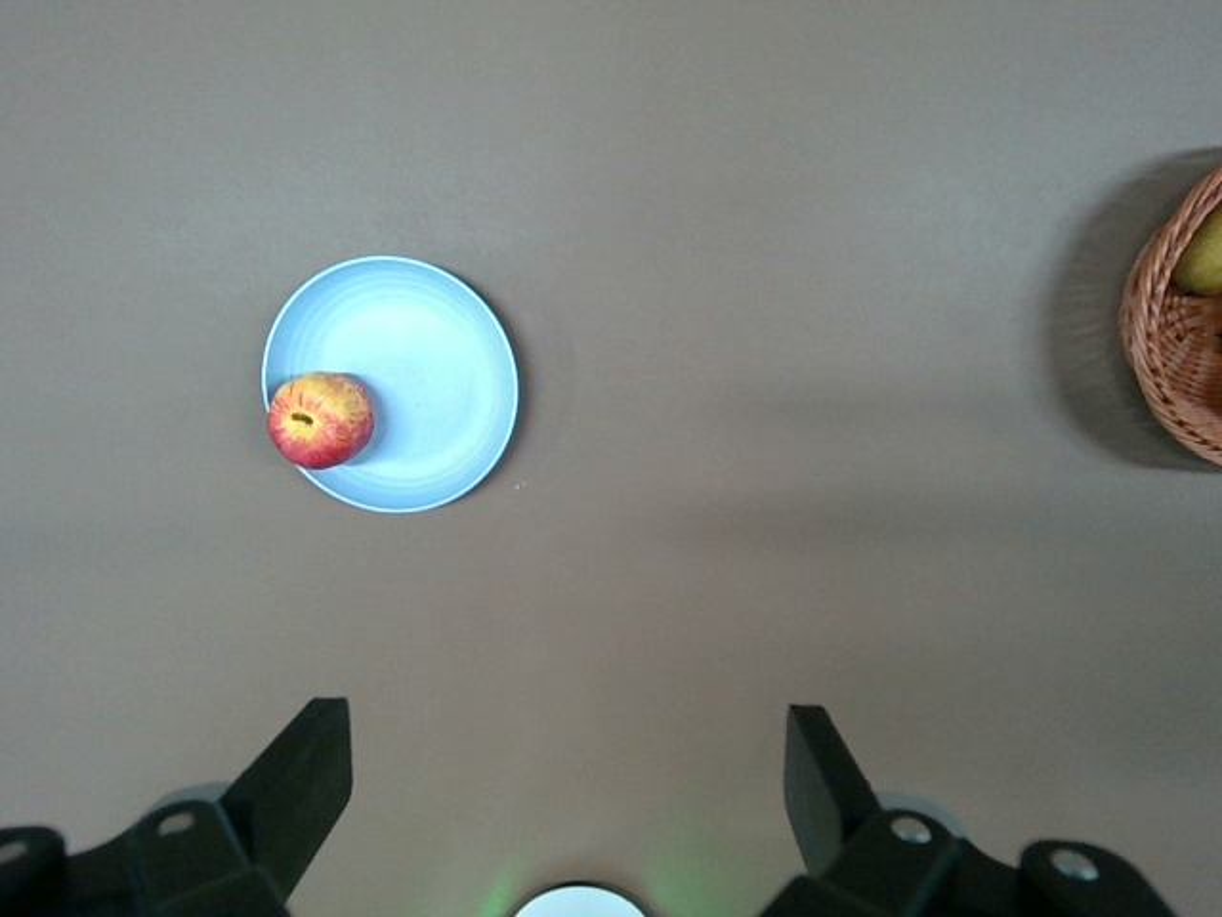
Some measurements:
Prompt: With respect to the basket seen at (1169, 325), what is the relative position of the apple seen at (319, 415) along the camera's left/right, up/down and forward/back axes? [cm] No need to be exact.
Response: 65 to the left; 7 down; 3 back

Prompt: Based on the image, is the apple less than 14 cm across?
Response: Yes

